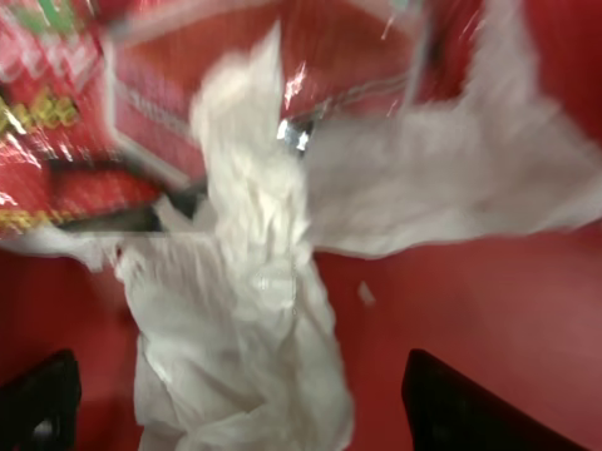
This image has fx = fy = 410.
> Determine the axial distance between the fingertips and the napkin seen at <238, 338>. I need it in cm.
Close to 0.7 centimetres.
